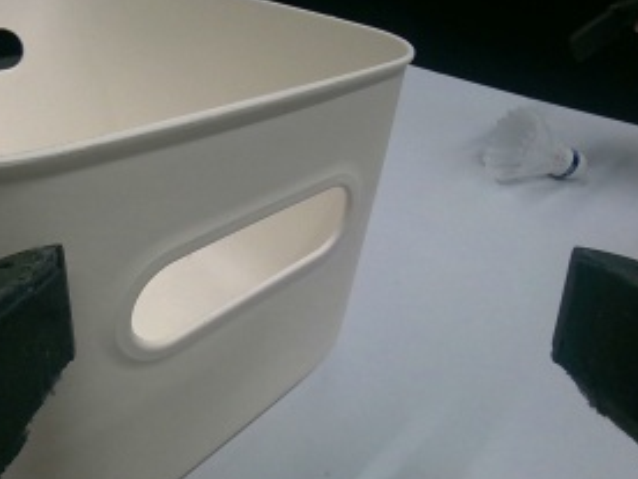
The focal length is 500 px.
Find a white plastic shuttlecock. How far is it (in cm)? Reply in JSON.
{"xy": [525, 153], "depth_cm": 43.8}
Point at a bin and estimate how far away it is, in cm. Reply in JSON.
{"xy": [119, 112], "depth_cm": 32.8}
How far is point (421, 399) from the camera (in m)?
0.23
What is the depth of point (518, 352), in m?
0.26
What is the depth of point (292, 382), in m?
0.23
